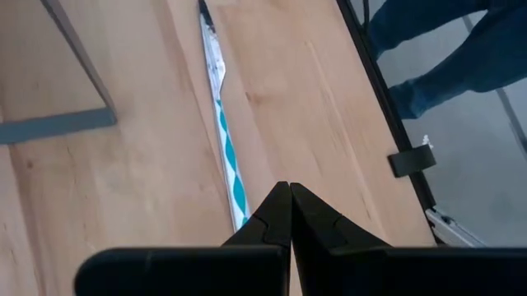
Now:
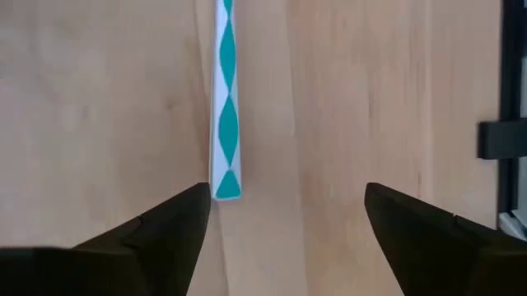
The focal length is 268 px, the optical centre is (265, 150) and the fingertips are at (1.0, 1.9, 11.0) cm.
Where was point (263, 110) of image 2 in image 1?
[255, 179]
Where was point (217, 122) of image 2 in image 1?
[232, 190]
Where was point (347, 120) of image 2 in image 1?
[306, 174]
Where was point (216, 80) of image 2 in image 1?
[227, 168]
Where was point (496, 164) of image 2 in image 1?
[409, 178]
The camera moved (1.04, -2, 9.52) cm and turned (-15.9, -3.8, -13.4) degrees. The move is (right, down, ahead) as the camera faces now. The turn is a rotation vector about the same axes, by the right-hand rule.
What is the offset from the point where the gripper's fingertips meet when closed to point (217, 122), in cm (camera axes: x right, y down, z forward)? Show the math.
In image 1: (232, 190)
Lens distortion: small
Without the rotation = (232, 190) rotated by (15.9, 3.8, 13.4) degrees = (250, 109)
Disparity in x = 250 - 217 = 33 px
Pixels from centre = 250 - 265 = -15 px
Depth = (focal length * move right - pixels from centre * move ahead) / disparity = (268 * 1.04 - (-15) * 9.52) / 33 = (278.72 - (-142.8)) / 33 = 421.52 / 33 = 12.8 cm
Right of the camera = (x - centre x) * depth / focal length = (217 - 265) * 12.8 / 268 = -2.3 cm
Down from the camera = (y - centre y) * depth / focal length = (122 - 150) * 12.8 / 268 = -1.3 cm
Offset = (right, down, depth) - fingertips = (-2.3, -1.3, 12.8) - (1.0, 1.9, 11.0) = (-3.3, -3.2, 1.8) cm
Between the fingers? no
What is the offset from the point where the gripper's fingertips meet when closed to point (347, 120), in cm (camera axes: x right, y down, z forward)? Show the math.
In image 1: (306, 174)
Lens distortion: small
Without the rotation = (306, 174) rotated by (15.9, 3.8, 13.4) degrees = (327, 111)
Disparity in x = 327 - 347 = -20 px
Pixels from centre = 327 - 265 = 62 px
Depth = (focal length * move right - pixels from centre * move ahead) / disparity = (268 * 1.04 - 62 * 9.52) / (-20) = (278.72 - 590.24) / (-20) = -311.52 / (-20) = 15.6 cm
Right of the camera = (x - centre x) * depth / focal length = (347 - 265) * 15.6 / 268 = 4.8 cm
Down from the camera = (y - centre y) * depth / focal length = (120 - 150) * 15.6 / 268 = -1.7 cm
Offset = (right, down, depth) - fingertips = (4.8, -1.7, 15.6) - (1.0, 1.9, 11.0) = (3.8, -3.6, 4.6) cm
Between the fingers? no
